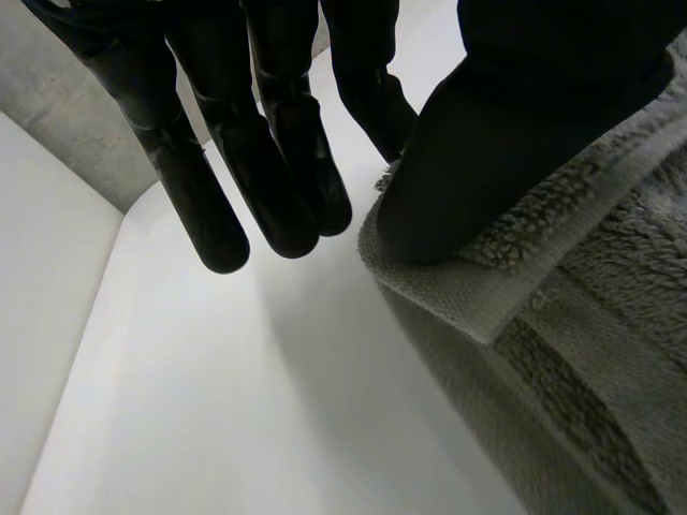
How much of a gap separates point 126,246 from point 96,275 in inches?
1.70

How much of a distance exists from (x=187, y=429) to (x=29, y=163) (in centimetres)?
40.9

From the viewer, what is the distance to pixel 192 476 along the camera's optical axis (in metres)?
0.165

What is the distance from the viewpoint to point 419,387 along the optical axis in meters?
0.134

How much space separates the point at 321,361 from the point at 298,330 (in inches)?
0.94

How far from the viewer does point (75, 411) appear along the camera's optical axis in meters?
0.262

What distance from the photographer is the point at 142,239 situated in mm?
418

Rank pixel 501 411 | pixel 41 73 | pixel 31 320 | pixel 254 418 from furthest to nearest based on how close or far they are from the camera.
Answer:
pixel 41 73, pixel 31 320, pixel 254 418, pixel 501 411

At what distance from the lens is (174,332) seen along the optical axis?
0.251 m

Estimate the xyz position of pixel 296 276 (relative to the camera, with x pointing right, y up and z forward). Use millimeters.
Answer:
(-24, -8, 214)

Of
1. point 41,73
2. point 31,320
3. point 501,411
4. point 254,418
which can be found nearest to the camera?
point 501,411

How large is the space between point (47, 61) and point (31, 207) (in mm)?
182

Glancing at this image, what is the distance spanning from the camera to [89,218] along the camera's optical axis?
1.546 ft

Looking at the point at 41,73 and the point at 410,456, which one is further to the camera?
the point at 41,73

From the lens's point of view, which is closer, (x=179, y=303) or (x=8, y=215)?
(x=179, y=303)

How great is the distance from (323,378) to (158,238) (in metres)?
0.290

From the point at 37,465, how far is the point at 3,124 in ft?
1.244

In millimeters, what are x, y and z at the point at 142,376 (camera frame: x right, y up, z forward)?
(-116, -66, 240)

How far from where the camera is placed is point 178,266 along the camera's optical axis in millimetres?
314

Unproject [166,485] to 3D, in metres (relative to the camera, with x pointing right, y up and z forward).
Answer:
(-0.073, -0.092, 0.171)

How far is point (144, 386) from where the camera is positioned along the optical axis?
23.0cm

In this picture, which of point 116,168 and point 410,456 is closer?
point 410,456

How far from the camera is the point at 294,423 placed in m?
0.153
